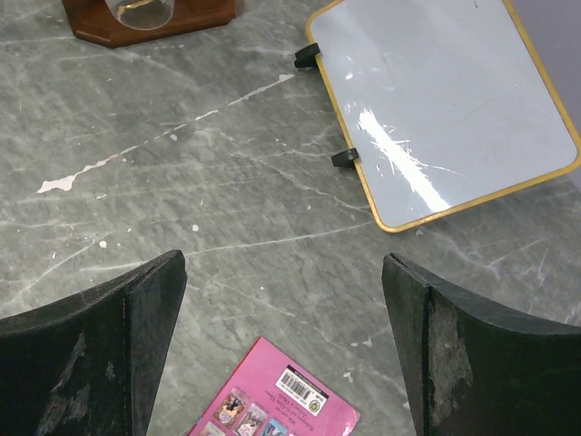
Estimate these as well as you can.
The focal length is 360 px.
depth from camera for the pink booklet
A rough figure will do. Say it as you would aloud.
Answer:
Thirty-five centimetres.
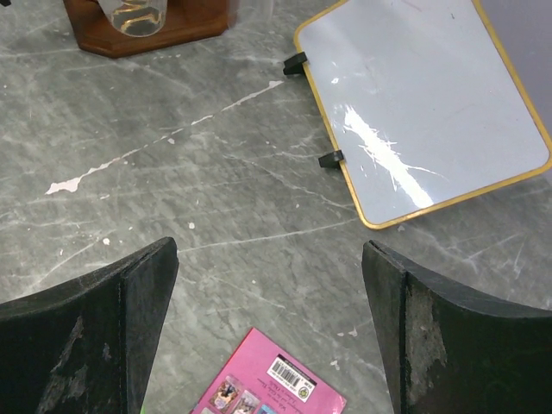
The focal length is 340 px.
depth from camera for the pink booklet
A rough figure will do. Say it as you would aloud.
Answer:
Thirty-six centimetres.
